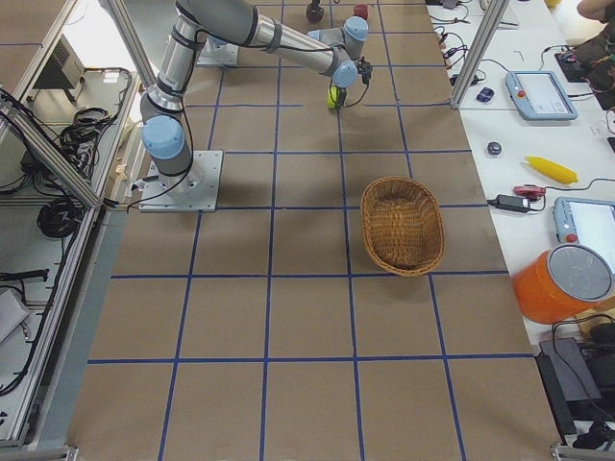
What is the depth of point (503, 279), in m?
1.053
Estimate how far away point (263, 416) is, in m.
0.881
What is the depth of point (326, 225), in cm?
115.0
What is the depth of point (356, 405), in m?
0.889
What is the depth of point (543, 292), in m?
0.944
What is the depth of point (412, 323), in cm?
99.1
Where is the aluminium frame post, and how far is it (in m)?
(493, 19), 1.099 m
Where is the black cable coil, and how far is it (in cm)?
(60, 218), 195.0 cm
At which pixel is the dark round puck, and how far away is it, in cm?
(493, 148), 138.5 cm
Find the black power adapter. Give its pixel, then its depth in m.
(508, 202), 1.258 m
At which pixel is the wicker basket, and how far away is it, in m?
(403, 220), 1.133 m
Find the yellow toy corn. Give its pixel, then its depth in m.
(559, 174), 1.297 m
